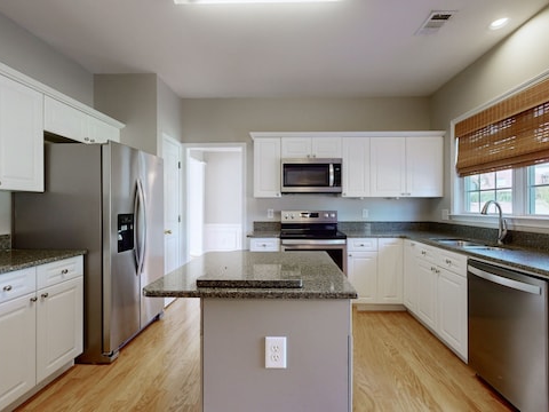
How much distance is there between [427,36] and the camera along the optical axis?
2.53m

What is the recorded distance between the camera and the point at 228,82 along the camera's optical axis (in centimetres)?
358

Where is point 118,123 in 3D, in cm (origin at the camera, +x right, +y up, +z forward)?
(-159, 85, 314)

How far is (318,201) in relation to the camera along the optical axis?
13.2 feet

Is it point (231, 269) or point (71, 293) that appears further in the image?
point (71, 293)

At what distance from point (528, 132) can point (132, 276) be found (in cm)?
341

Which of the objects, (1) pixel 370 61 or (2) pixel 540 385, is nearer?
(2) pixel 540 385

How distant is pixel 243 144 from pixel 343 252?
1.95 m

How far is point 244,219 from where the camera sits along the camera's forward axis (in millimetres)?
4135

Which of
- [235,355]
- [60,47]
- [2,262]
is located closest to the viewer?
[235,355]

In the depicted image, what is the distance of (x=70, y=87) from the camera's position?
306 centimetres

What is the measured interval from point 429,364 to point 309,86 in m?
3.11

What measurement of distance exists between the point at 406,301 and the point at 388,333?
58cm

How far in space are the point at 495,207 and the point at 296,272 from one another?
2.36 m

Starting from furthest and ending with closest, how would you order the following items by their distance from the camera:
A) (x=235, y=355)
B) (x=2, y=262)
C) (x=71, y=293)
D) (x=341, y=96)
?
1. (x=341, y=96)
2. (x=71, y=293)
3. (x=2, y=262)
4. (x=235, y=355)

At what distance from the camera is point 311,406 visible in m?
1.29

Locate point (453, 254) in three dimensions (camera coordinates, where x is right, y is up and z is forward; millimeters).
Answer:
(1447, -391, 2381)

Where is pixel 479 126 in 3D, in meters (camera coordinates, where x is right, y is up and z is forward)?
(1.98, 0.77, 2.84)

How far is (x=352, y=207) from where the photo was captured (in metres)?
4.03

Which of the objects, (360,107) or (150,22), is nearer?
(150,22)

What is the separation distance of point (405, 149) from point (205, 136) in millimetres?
2602

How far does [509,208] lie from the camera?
259cm

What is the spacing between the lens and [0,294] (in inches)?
68.2
